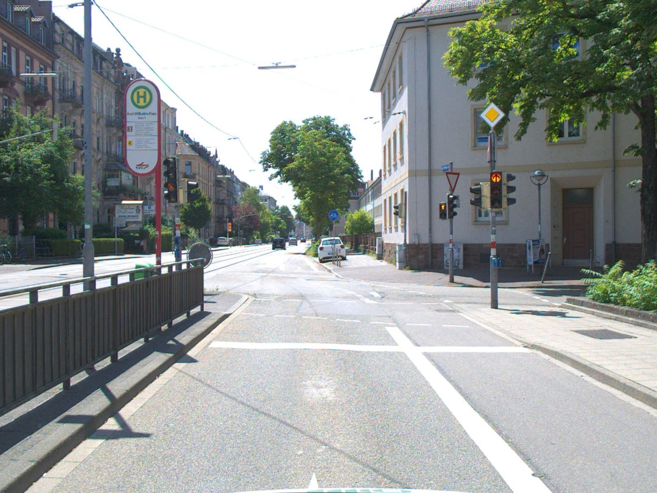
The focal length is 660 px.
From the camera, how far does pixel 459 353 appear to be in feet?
30.4

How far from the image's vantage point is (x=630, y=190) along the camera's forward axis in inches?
1000

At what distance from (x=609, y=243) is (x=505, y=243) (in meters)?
3.99

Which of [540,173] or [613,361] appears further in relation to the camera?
[540,173]

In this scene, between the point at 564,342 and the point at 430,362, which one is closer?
the point at 430,362

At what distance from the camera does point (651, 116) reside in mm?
24966

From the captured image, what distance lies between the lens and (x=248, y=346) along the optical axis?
9.57m

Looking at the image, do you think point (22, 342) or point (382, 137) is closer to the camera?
point (22, 342)

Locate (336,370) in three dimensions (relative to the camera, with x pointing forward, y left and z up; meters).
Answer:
(7.91, -0.09, -1.40)

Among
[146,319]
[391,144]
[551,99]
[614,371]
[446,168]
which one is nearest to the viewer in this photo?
[614,371]

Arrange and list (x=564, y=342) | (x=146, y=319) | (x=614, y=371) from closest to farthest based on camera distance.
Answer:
(x=614, y=371)
(x=146, y=319)
(x=564, y=342)

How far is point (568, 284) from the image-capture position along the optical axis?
21.3m

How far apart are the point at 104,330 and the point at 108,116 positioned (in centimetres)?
6767

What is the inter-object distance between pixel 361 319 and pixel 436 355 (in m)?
4.07

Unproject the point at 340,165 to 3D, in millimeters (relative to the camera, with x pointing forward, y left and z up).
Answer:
(57986, -1077, 6746)

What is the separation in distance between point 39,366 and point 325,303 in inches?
432

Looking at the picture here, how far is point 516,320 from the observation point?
13000 mm

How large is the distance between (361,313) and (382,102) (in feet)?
91.3

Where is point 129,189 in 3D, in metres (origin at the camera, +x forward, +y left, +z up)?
(67.88, 20.41, 5.61)

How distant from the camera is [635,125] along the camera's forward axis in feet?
82.9

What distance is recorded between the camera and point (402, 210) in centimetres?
3158

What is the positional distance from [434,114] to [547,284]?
9.87 meters

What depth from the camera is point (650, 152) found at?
70.9ft
